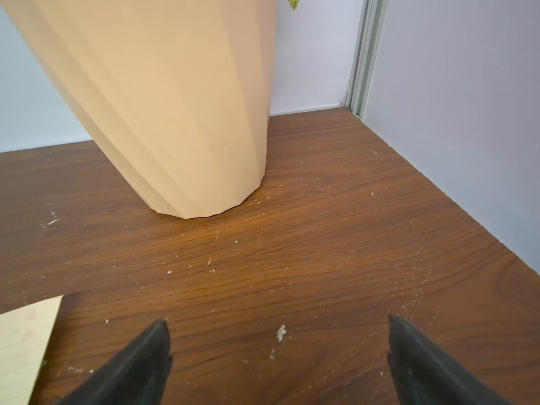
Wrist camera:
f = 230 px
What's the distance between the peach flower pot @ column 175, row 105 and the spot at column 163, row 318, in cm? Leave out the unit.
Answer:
16.0
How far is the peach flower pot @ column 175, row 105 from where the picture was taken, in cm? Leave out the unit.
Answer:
16.9
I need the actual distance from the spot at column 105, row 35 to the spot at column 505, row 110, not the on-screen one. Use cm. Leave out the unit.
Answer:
40.1
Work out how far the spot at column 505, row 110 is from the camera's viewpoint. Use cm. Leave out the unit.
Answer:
27.3
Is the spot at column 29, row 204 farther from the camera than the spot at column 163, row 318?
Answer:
yep
